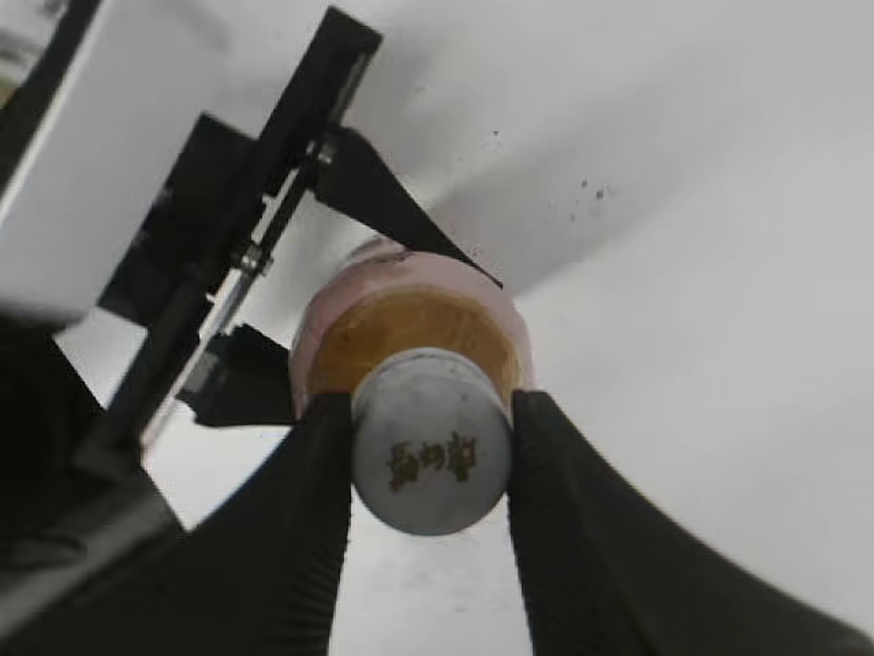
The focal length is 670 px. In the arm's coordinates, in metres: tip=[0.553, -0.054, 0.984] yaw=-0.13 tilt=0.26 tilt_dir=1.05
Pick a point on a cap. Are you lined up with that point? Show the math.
Cap: at (430, 458)
Spot straight below the gripper: (434, 443)
Gap right in the image ≈ -0.002 m
Gap up in the image ≈ 0.002 m
Image right, in the arm's axes = (cos(yaw), sin(yaw)) = (cos(-0.13), sin(-0.13)) = (0.992, -0.130)
Image up, in the arm's axes = (-sin(yaw), cos(yaw)) = (0.130, 0.992)
Move = gap right × image right + gap up × image up = -0.002 × (0.992, -0.130) + 0.002 × (0.130, 0.992) = (-0.002, 0.002) m
New position = tip + move = (0.553, -0.054) + (-0.002, 0.002) = (0.551, -0.052) m
Distance to move = √((-0.002)² + 0.002²) = 0.003 m
Lined up (within 0.02 m)? 0.003 < 0.02, so yes
